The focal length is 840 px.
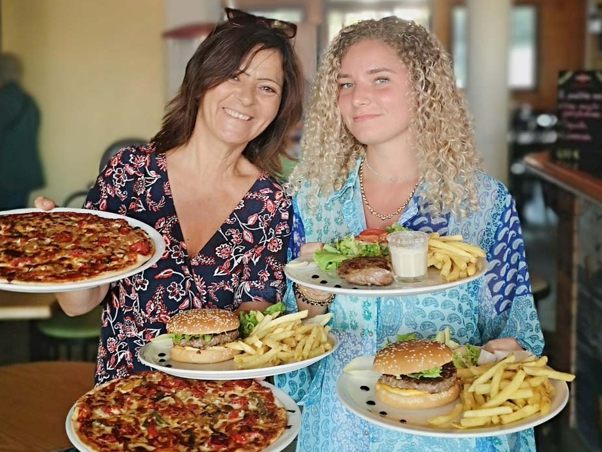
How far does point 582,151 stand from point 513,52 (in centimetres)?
831

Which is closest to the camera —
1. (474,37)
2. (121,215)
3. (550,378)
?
(550,378)

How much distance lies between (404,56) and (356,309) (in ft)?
2.06

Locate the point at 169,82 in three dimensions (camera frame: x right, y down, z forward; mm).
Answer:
(-1038, -1128, 6559)

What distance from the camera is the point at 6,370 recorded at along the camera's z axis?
3089mm

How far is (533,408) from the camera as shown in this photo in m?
1.65

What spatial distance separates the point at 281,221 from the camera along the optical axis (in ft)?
7.75

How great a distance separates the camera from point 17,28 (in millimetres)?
6666

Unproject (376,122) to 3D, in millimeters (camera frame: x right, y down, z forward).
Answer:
(179, -246, 2000)

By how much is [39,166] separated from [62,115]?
45cm

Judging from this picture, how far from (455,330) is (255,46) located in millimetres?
927

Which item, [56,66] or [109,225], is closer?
[109,225]

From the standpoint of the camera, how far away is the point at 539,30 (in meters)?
12.3

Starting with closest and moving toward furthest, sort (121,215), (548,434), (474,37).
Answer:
1. (121,215)
2. (548,434)
3. (474,37)

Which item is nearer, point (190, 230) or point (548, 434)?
point (190, 230)

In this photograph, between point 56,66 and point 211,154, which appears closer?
point 211,154

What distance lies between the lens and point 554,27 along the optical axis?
1231 centimetres

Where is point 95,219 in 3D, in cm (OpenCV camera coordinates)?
(-54, -2, 220)

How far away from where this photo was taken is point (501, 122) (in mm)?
5952

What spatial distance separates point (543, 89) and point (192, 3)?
7.47 metres

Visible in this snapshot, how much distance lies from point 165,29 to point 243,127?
14.9ft

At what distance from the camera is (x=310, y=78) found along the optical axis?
2.62 metres

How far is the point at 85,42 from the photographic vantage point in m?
6.62
